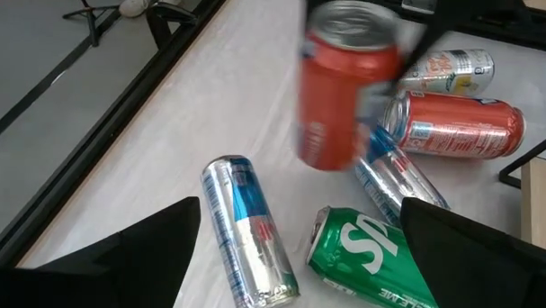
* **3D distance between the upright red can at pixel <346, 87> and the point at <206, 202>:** 19 centimeters.
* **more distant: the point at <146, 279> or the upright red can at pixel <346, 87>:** The upright red can at pixel <346, 87>.
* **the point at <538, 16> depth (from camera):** 43 centimeters.
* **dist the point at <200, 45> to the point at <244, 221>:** 30 centimeters.
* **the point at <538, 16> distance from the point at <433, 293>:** 55 centimeters.
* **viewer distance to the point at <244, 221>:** 24 centimeters.
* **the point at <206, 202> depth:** 30 centimeters.
